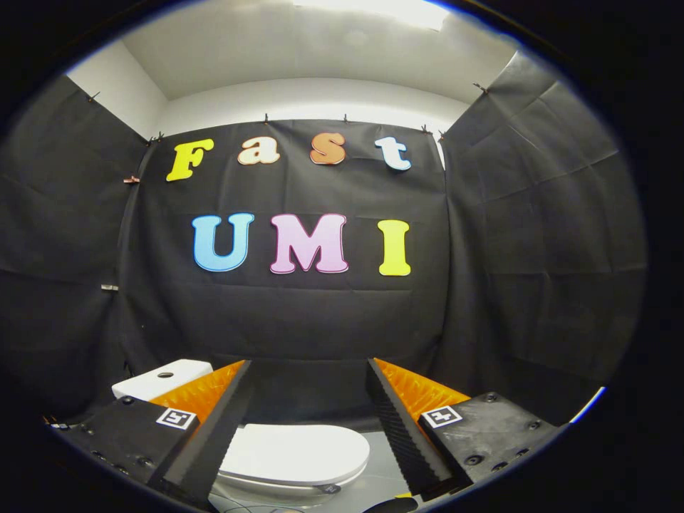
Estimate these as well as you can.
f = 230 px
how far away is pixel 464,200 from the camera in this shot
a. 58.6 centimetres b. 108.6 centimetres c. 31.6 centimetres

b.

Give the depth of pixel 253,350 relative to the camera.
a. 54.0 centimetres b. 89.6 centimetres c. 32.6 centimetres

b.

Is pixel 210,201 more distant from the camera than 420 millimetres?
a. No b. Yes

b.

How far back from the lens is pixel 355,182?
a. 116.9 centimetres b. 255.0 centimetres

a.

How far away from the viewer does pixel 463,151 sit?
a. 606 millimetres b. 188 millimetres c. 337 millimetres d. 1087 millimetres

d.

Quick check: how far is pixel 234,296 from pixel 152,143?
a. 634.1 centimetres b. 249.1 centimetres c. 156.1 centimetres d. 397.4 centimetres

c.

